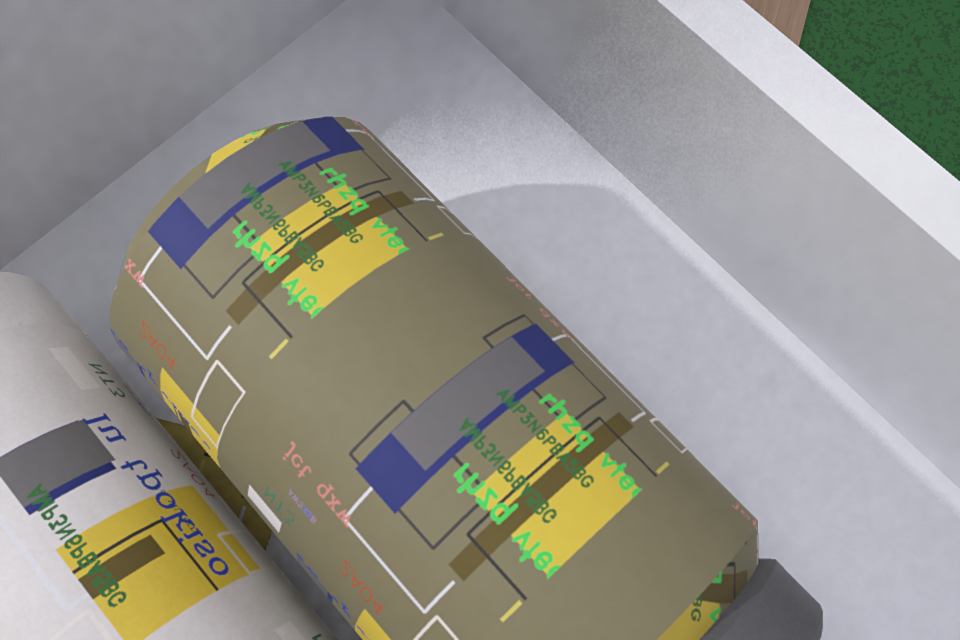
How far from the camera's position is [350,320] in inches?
6.76

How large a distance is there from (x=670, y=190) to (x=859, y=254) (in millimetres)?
57

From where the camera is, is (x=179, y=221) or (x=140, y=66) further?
(x=140, y=66)

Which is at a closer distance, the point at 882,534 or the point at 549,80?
the point at 882,534

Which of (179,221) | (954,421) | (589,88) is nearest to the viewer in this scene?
(179,221)

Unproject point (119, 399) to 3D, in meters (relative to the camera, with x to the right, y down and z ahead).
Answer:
(-0.071, 0.016, 0.197)

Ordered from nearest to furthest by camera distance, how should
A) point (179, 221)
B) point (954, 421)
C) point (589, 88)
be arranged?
point (179, 221) → point (954, 421) → point (589, 88)

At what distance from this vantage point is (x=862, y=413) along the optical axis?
233mm

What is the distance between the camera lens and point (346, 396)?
16.9cm

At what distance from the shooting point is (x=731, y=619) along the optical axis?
0.16 meters

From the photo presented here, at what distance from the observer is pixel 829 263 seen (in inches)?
7.98

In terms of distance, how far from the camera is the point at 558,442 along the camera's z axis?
0.17 meters

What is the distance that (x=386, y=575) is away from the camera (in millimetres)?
167

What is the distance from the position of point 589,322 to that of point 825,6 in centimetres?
11.2

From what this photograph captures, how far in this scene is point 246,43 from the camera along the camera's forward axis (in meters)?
0.26

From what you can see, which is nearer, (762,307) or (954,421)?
(954,421)

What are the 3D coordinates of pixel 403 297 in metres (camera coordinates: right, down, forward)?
(-0.013, -0.004, 0.174)

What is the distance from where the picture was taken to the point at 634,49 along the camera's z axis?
0.672 ft

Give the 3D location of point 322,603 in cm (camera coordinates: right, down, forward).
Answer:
(-3.5, 6.4, 22.5)

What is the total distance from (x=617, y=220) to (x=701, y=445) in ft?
0.19

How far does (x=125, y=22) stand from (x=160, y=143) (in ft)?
0.15

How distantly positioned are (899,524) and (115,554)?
0.17 m

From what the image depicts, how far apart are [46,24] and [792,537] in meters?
0.19
